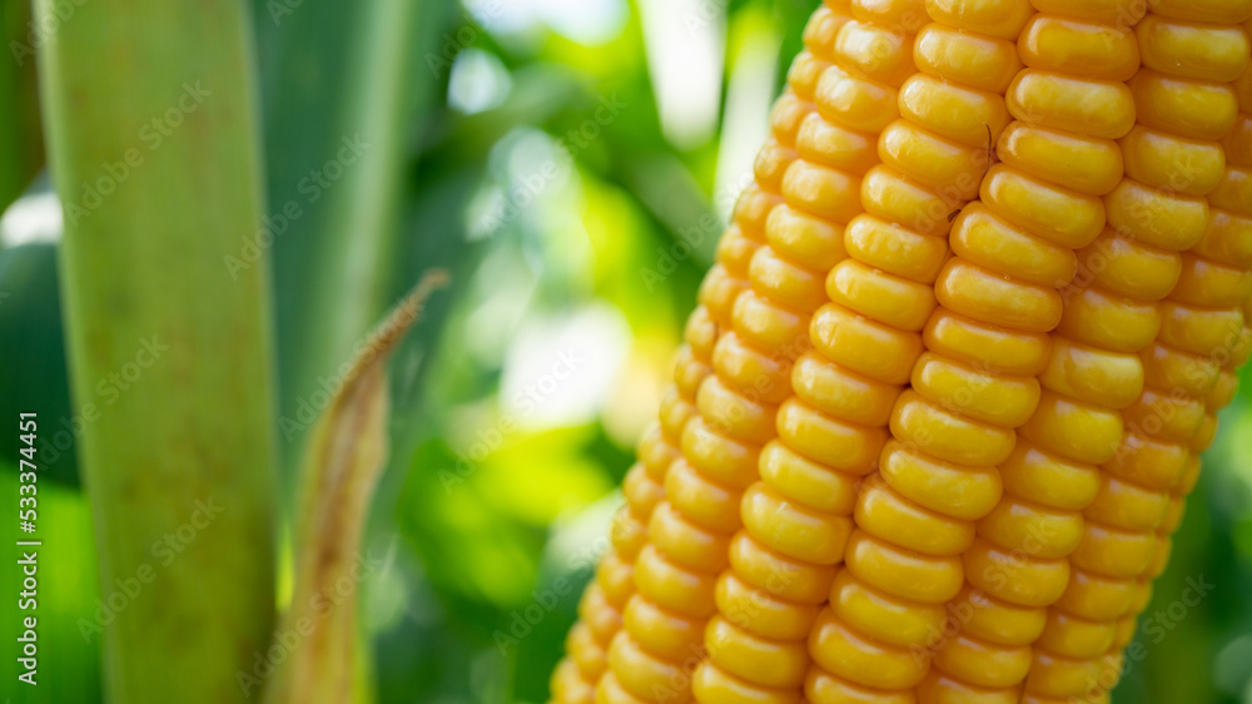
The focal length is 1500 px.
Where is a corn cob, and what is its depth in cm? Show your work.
Location: (657, 462)
Edges: (567, 703), (758, 187)
Size in pixels = sqrt((758 - 567)^2 + (703 - 187)^2) = 550 px
Real size: about 4.9 cm
Distance = focal length * real size / size in pixels = 1500 * 4.9 / 550 = 13.4 cm
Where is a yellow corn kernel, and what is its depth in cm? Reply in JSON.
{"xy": [862, 657], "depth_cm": 11.9}
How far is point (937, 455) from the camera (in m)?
0.12
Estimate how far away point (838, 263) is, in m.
0.12
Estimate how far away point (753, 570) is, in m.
0.12
